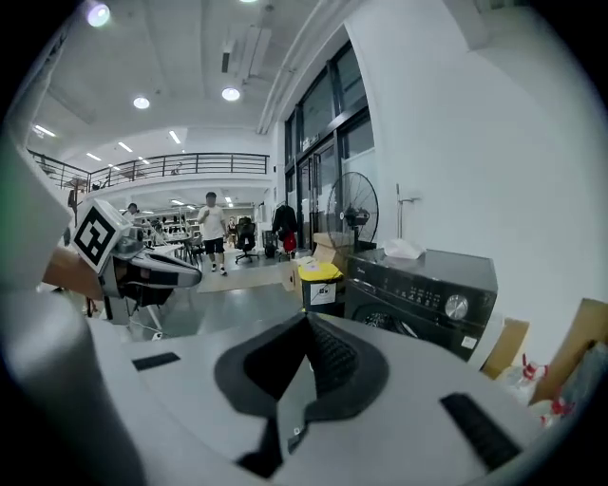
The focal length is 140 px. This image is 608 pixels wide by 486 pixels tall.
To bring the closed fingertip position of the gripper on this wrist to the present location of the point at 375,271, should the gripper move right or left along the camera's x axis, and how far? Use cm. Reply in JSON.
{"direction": "right", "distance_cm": 28.2}

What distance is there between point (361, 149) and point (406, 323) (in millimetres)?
2244

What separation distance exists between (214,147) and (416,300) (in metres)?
6.67

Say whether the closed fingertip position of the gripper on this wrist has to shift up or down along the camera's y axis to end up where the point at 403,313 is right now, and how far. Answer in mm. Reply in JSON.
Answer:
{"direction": "down", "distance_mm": 197}

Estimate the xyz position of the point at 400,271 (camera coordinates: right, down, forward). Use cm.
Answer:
(32.1, 9.8, 43.6)

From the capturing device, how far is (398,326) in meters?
0.43

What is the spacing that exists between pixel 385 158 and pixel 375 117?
516mm

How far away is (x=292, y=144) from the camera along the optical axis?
4011 millimetres

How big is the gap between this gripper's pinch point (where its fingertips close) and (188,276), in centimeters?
16.6

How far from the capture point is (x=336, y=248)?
5.600 feet

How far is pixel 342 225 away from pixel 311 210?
100.4 centimetres

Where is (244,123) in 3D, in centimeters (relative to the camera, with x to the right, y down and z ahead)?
(-243.0, -464.1, 436.6)

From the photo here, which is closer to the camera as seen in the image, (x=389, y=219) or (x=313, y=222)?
(x=389, y=219)

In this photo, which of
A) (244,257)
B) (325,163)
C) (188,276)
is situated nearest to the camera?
(188,276)

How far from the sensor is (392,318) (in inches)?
18.12

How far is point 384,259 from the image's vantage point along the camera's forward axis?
1.887ft

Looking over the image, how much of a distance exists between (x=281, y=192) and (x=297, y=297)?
3532mm

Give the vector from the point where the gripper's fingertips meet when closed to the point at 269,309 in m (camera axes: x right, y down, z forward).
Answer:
(-0.439, 0.745, 1.468)

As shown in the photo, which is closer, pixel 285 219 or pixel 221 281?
pixel 221 281

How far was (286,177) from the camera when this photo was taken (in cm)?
437.1

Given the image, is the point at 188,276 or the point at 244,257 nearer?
the point at 188,276

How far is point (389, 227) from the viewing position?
1.20 metres

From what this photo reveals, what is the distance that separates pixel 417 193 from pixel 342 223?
1362mm

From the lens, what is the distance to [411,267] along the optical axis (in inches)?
17.79

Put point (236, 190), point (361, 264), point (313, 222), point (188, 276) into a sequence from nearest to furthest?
point (188, 276)
point (361, 264)
point (313, 222)
point (236, 190)

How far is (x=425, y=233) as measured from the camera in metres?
0.93

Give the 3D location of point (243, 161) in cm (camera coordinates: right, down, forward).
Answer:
(-243.1, -311.2, 481.3)
